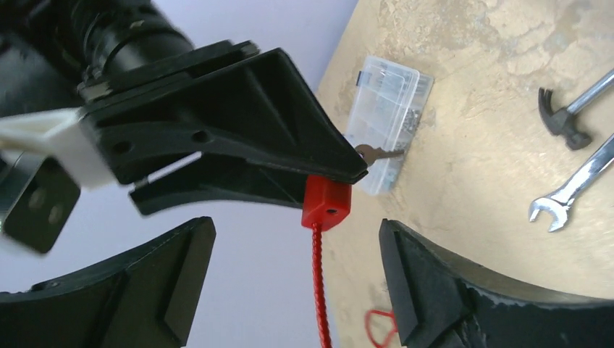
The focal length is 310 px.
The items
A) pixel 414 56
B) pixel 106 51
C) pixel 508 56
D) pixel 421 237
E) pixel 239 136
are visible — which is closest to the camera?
pixel 421 237

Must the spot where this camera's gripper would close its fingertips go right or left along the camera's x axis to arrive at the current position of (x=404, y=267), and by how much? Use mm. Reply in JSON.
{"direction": "right", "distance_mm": 41}

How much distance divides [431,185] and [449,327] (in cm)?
38.9

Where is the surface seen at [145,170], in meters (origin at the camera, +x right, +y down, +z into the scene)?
(-0.093, -0.004, 0.174)

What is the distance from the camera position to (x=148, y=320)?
90mm

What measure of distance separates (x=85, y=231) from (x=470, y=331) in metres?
0.769

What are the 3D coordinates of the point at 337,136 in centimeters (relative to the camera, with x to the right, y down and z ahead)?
(1.4, -2.1, 16.3)

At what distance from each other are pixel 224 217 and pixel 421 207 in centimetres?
47.9

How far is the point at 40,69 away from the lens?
18.3cm

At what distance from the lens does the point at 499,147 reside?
0.349 meters

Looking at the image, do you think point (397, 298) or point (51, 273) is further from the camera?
point (51, 273)

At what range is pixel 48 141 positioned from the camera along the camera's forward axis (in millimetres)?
139

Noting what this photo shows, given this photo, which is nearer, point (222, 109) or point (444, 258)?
point (444, 258)

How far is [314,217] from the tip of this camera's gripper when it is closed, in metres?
0.022

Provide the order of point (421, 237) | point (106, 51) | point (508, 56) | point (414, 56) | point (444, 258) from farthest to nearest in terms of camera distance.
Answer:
point (414, 56), point (508, 56), point (106, 51), point (421, 237), point (444, 258)

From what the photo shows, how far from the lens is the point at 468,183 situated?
385mm

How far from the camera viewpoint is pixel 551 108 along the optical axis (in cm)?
29.8

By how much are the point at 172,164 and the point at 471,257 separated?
0.350 m

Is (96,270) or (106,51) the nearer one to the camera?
(96,270)

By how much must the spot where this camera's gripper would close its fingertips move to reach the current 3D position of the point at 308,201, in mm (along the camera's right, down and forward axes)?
(6, -11, 19)

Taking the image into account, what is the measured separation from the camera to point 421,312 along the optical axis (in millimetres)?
96

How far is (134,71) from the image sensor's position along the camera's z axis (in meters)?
0.145

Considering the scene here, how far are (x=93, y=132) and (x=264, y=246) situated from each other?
0.650 metres

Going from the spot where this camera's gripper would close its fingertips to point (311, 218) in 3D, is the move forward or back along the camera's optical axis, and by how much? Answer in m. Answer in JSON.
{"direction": "forward", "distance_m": 0.021}

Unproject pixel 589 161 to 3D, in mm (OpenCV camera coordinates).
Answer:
(242, -13, 268)

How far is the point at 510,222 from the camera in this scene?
13.12 inches

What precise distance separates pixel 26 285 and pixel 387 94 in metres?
0.745
